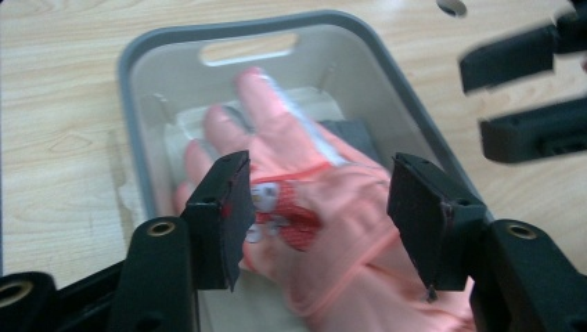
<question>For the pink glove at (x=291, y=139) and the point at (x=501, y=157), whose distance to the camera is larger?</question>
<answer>the pink glove at (x=291, y=139)</answer>
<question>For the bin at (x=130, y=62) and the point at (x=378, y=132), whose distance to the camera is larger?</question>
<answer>the point at (x=378, y=132)</answer>
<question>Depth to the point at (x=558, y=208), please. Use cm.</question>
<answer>31.4 cm</answer>
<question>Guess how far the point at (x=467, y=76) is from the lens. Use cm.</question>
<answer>15.2 cm</answer>
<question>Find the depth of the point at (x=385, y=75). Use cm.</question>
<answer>23.8 cm</answer>
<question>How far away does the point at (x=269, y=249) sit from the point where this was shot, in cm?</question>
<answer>15.4 cm</answer>
